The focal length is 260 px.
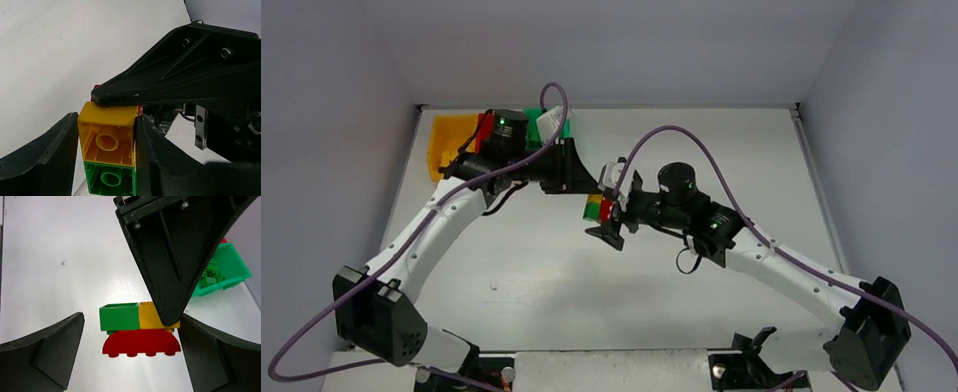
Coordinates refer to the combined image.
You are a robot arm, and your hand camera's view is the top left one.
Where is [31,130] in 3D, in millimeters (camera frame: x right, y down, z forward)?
(-148, 49, 377)

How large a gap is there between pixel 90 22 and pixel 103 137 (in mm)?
350

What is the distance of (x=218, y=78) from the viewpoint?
12.8 centimetres

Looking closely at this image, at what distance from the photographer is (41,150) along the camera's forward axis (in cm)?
9.0

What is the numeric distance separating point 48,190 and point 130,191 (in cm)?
9.3

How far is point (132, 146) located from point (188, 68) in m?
0.055

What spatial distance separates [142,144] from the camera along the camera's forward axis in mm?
105

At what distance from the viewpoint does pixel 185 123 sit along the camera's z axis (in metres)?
0.725

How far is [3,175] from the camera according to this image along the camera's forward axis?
0.061 m

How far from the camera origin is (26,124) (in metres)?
0.370

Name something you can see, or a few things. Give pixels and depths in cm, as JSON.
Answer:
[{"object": "yellow brick", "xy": [109, 138], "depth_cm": 15.1}, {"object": "green brick", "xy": [111, 179], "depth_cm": 16.5}]

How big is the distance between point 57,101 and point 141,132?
1.049ft

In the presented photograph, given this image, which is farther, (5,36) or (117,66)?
(117,66)

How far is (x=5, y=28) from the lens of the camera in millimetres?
340

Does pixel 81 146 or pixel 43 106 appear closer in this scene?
pixel 81 146

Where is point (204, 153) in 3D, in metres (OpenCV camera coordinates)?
(0.204, 0.154, 0.735)

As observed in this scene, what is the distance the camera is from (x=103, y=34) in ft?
1.580

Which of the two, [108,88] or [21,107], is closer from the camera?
[108,88]
